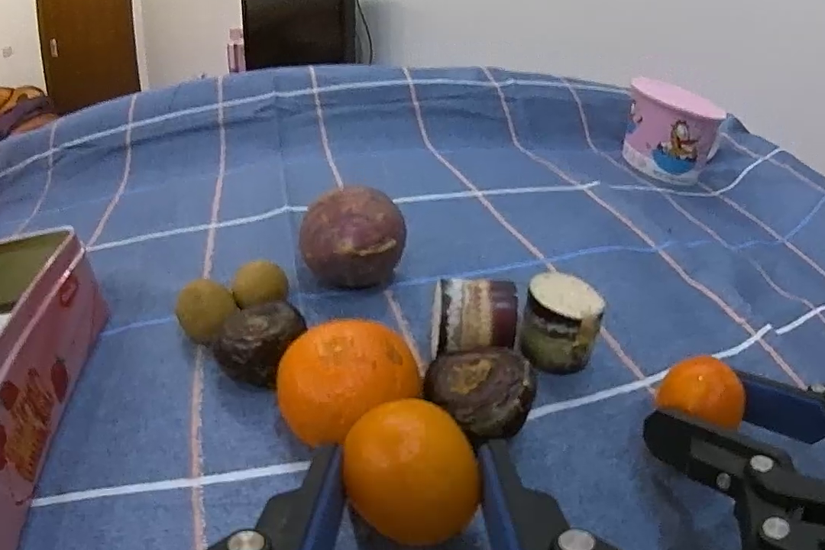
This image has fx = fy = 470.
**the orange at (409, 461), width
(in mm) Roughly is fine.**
33

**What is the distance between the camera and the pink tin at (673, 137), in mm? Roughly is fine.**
352

